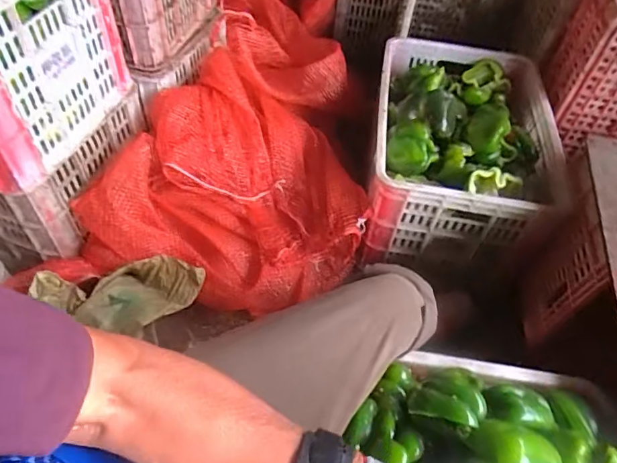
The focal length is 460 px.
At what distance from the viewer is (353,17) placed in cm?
145.2

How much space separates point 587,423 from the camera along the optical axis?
1.792 ft

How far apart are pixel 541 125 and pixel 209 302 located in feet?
2.64

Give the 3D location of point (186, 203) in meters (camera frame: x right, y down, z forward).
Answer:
(-0.262, -0.059, 0.991)

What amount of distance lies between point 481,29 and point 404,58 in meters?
0.43

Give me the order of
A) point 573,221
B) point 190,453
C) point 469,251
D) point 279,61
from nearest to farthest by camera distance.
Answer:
point 190,453 → point 573,221 → point 469,251 → point 279,61

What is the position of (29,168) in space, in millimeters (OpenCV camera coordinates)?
(-443, -99, 736)

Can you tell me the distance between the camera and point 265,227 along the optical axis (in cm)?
98.1

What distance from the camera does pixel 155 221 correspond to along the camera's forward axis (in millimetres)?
911

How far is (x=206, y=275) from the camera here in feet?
2.96

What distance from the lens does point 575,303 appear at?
752 mm

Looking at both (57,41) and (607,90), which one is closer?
(57,41)

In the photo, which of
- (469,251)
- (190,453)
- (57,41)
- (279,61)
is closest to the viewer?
(190,453)

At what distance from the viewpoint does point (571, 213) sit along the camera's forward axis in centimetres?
81.5

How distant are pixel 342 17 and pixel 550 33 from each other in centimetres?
61.1

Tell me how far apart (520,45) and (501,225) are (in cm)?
84.2

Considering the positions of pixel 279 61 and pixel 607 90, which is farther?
pixel 279 61

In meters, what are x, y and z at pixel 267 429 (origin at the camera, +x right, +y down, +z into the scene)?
(-0.028, 0.136, 0.318)

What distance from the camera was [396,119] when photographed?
0.97 meters

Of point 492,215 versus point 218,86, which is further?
point 218,86

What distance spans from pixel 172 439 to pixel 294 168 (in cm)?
76.5

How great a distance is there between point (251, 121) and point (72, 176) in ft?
1.20

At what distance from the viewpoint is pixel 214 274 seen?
0.91 meters
